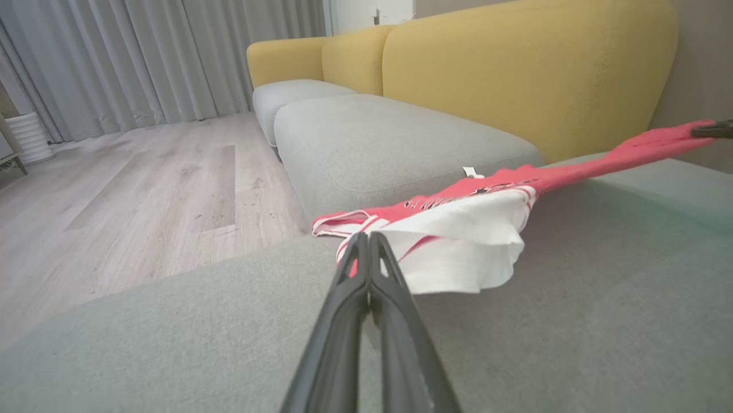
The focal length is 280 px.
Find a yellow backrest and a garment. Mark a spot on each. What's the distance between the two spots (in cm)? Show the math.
Yellow backrest: at (543, 67), depth ≈ 68.5 cm
Garment: at (451, 230), depth ≈ 13.9 cm
Offset in the image plane ≈ 55.6 cm
Depth offset = 68.5 - 13.9 = 54.6 cm
Distance = sqrt(offset in the image plane^2 + depth offset^2) = sqrt(55.6^2 + 54.6^2) = 77.9 cm
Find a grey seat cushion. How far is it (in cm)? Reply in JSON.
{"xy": [375, 151], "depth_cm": 64.1}
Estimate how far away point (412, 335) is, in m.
0.064
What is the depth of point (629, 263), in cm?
25.6
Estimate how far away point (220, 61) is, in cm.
283.6
